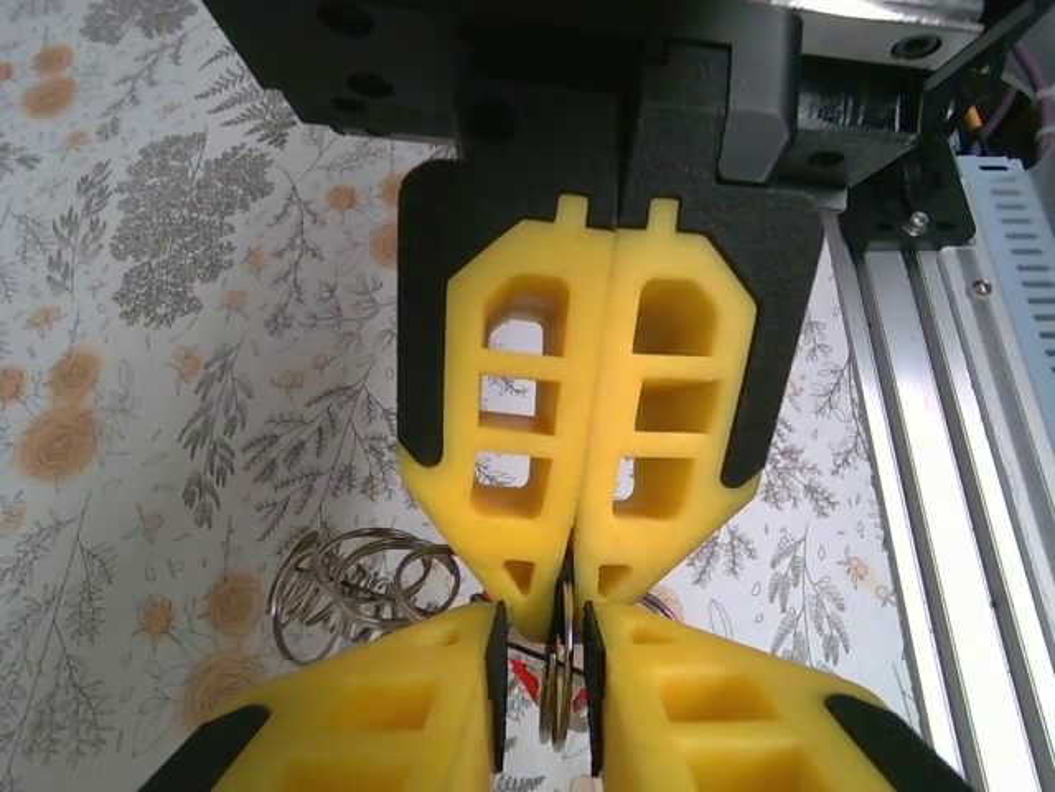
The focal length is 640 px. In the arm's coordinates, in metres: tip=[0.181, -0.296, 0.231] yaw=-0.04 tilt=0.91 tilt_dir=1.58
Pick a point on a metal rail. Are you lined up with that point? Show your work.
Metal rail: at (940, 380)
Where the gripper would land if it went straight down: (545, 632)
Gap right in the picture ≈ 0.201 m
Gap up in the picture ≈ 0.147 m
Picture right, in the arm's axes = (cos(yaw), sin(yaw)) = (cos(-0.04), sin(-0.04)) = (0.999, -0.040)
Picture up, in the arm's axes = (-sin(yaw), cos(yaw)) = (0.040, 0.999)
Move = gap right × picture right + gap up × picture up = 0.201 × (0.999, -0.040) + 0.147 × (0.040, 0.999) = (0.207, 0.139) m
New position = tip + move = (0.181, -0.296) + (0.207, 0.139) = (0.388, -0.157) m
Distance to move = √(0.207² + 0.139²) = 0.249 m
Lined up (within 0.02 m)? 0.249 ≥ 0.02, so no
